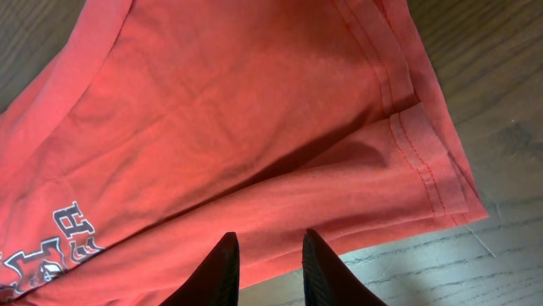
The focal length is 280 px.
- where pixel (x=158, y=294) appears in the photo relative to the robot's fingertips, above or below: Below
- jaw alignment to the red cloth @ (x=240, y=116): Left: 22 mm, then up: 10 mm
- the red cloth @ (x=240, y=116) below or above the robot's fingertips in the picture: Above
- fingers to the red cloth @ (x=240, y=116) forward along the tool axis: 126 mm
